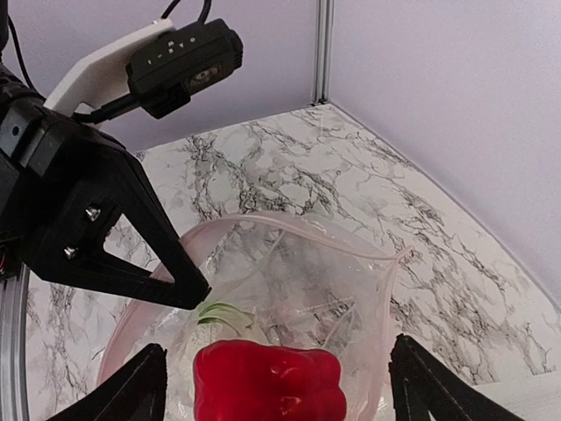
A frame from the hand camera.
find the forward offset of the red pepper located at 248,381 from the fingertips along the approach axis 1.1 cm
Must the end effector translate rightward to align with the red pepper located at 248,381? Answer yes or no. No
